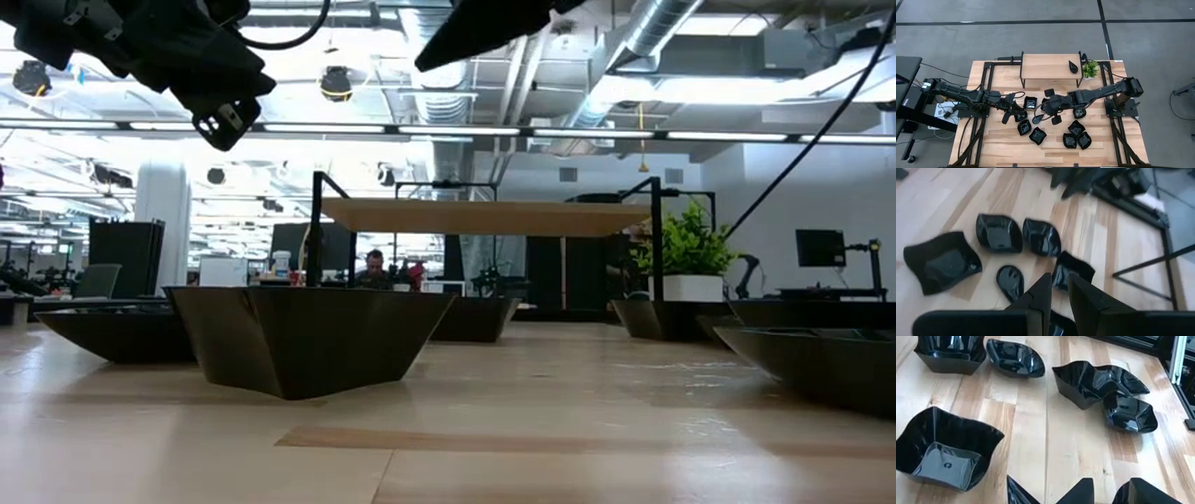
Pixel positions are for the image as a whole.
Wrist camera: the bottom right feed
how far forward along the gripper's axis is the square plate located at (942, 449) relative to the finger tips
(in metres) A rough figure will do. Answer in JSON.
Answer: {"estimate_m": 0.19}
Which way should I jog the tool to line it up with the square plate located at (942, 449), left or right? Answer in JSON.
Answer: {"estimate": "left"}
